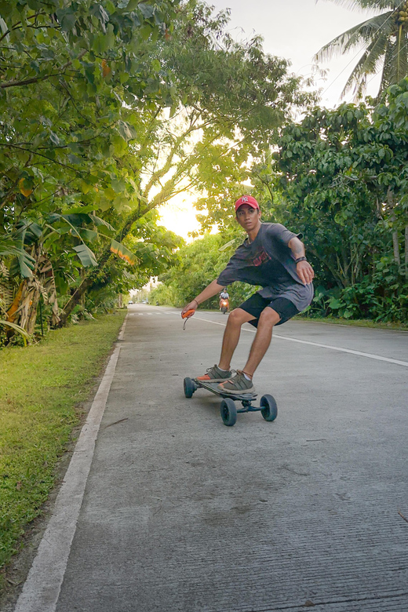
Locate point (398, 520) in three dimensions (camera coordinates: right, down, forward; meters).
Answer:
(0.98, 1.09, 2.77)

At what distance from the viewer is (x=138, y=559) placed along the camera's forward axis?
249cm

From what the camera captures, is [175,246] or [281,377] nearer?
[281,377]

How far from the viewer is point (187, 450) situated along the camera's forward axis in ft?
13.5

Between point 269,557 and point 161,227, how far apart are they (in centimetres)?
2313

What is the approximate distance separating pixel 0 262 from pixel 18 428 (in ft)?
23.1

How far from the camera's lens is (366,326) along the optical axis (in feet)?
58.3

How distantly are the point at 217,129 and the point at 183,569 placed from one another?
60.6ft

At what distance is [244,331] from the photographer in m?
16.7

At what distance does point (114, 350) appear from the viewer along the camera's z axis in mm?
12445

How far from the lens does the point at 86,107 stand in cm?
630

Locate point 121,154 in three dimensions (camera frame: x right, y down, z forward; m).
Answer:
(-0.86, -1.57, 5.66)

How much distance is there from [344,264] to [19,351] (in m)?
14.5

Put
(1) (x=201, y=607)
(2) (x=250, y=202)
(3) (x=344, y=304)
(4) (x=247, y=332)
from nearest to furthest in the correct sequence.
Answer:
(1) (x=201, y=607), (2) (x=250, y=202), (4) (x=247, y=332), (3) (x=344, y=304)

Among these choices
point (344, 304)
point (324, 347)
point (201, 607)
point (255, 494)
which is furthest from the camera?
point (344, 304)

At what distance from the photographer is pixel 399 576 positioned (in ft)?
7.36

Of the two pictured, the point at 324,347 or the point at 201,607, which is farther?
the point at 324,347

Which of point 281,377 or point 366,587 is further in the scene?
point 281,377

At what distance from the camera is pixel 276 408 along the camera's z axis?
479 cm

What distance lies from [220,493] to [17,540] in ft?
3.76

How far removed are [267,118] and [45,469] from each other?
56.6 ft

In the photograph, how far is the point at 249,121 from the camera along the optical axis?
1853 cm

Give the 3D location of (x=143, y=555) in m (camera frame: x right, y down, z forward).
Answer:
(-0.28, 1.15, 2.53)
